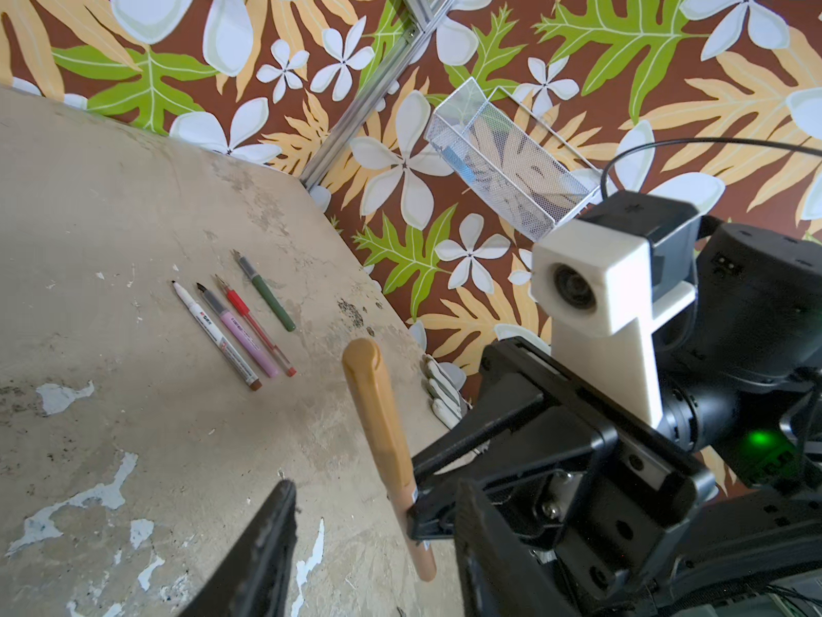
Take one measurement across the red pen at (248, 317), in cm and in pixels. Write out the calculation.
Actual size ≈ 14.0 cm
Edges: (215, 275), (294, 375)
Apparent size = √((294 - 215)² + (375 - 275)²) = 127 px
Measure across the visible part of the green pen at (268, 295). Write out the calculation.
Actual size ≈ 12.8 cm
Edges: (234, 250), (294, 330)
Apparent size = √((294 - 234)² + (330 - 250)²) = 100 px
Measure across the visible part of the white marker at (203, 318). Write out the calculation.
Actual size ≈ 13.1 cm
Edges: (173, 280), (258, 388)
Apparent size = √((258 - 173)² + (388 - 280)²) = 137 px
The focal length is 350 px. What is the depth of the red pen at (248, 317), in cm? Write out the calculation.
Depth = focal length × actual size / apparent size = 350 × 14.0 / 127 = 38.6 cm
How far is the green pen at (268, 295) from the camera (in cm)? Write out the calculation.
Depth = focal length × actual size / apparent size = 350 × 12.8 / 100 = 44.8 cm
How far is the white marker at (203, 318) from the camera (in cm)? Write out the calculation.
Depth = focal length × actual size / apparent size = 350 × 13.1 / 137 = 33.5 cm
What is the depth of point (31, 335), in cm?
23.6
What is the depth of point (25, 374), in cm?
22.1
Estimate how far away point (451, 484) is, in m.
0.136
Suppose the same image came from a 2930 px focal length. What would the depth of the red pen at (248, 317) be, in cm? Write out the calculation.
Depth = focal length × actual size / apparent size = 2930 × 14.0 / 127 = 323.0 cm
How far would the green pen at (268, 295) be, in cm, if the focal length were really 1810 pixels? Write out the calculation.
Depth = focal length × actual size / apparent size = 1810 × 12.8 / 100 = 231.7 cm
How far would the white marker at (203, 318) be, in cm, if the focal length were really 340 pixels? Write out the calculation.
Depth = focal length × actual size / apparent size = 340 × 13.1 / 137 = 32.5 cm
